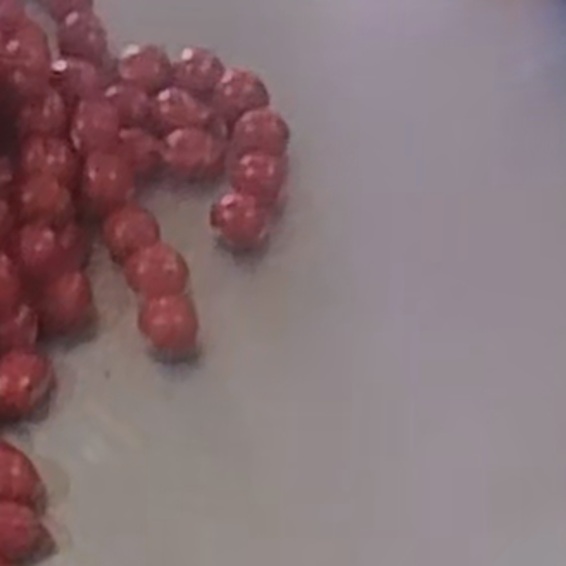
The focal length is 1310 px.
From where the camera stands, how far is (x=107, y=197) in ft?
2.752

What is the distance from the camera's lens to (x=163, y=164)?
34.07 inches

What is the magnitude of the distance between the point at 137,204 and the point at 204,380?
128mm

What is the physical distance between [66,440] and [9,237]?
5.00 inches

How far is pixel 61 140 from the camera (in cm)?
83.1

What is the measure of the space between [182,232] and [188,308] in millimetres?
84

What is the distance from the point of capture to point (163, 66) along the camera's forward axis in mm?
893

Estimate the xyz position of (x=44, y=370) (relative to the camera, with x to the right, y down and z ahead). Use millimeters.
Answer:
(-146, 53, 804)

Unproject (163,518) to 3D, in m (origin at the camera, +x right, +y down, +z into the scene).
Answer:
(-0.070, 0.138, 0.766)

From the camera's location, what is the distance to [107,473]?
77.8 centimetres

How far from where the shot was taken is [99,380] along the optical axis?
807 millimetres

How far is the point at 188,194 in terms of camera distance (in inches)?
34.01

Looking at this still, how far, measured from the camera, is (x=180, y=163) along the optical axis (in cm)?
86.3

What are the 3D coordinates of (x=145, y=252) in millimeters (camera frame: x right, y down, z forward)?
(-85, -18, 813)

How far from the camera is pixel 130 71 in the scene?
895mm
